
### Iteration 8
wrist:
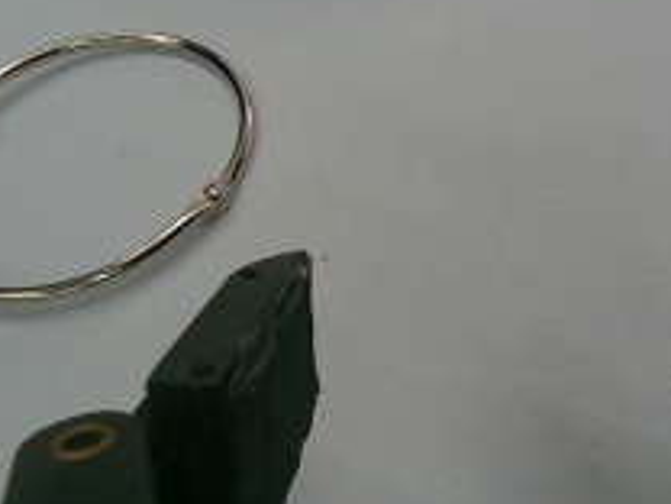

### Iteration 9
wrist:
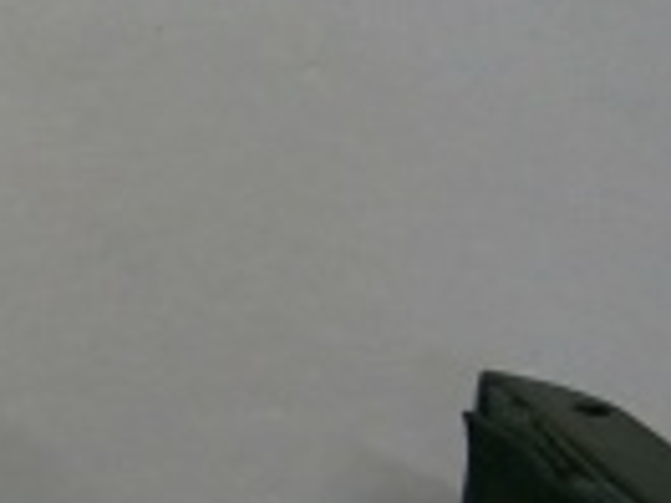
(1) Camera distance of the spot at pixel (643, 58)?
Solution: approx. 0.154m
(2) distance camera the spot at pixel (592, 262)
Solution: approx. 0.136m
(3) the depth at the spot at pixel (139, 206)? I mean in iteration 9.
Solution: approx. 0.128m
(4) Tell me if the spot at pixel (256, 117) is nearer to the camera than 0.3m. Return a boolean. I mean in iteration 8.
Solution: true
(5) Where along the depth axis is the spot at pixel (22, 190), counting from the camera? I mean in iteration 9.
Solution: approx. 0.127m
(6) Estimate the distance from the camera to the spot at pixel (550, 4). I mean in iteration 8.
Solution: approx. 0.194m
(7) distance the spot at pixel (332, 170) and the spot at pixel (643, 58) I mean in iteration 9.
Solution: approx. 0.044m
